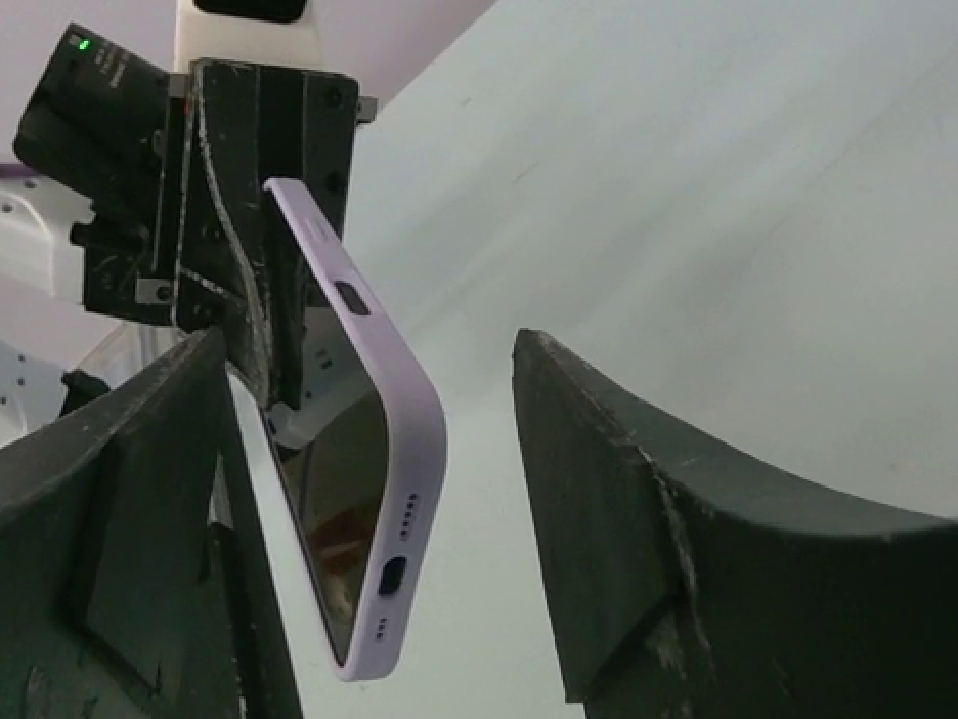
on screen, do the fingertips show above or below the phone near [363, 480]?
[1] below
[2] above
[2]
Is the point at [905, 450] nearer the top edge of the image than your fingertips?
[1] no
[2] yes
[1]
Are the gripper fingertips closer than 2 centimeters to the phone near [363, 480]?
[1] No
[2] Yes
[1]
